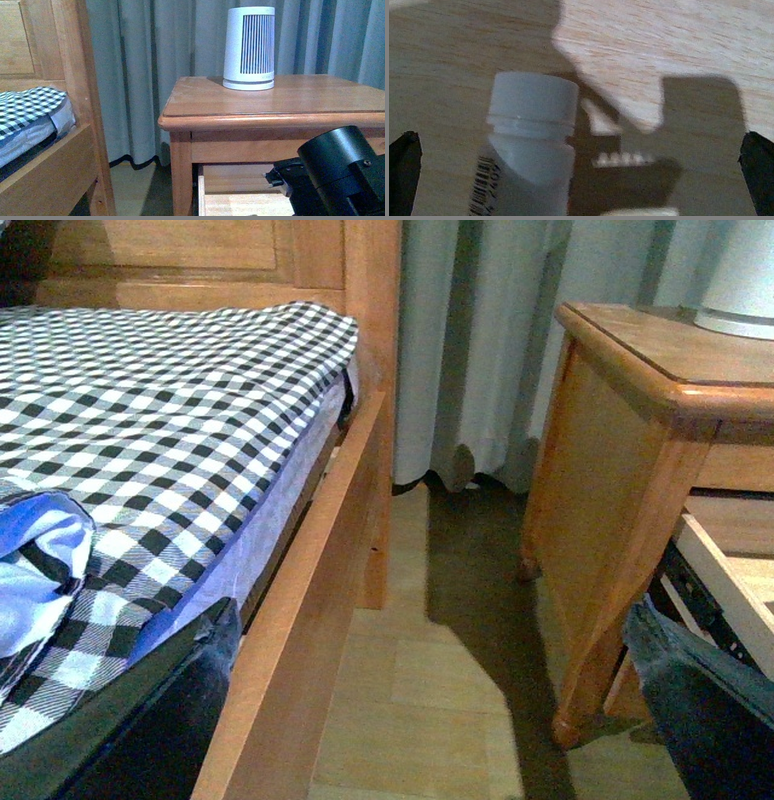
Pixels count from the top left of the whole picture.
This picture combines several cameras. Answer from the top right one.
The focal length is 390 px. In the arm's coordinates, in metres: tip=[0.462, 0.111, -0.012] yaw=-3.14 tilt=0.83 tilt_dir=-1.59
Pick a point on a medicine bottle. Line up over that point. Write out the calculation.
Medicine bottle: pixel (519, 193)
Where the gripper would land: (577, 147)
Offset right in the picture ≈ -0.014 m
Offset up in the picture ≈ -0.012 m
Picture right, in the arm's axes = (cos(yaw), sin(yaw)) = (cos(-3.14), sin(-3.14)) = (-1.000, -0.002)
Picture up, in the arm's axes = (-sin(yaw), cos(yaw)) = (0.002, -1.000)
Move = offset right * picture right + offset up * picture up = -0.014 * (-1.000, -0.002) + (-0.012) * (0.002, -1.000) = (0.014, 0.012) m
Target = tip + move = (0.462, 0.111) + (0.014, 0.012) = (0.476, 0.123) m
Distance to move = sqrt(0.014^2 + 0.012^2) = 0.018 m
Lined up already (within 0.02 m)? 0.018 < 0.02, so yes
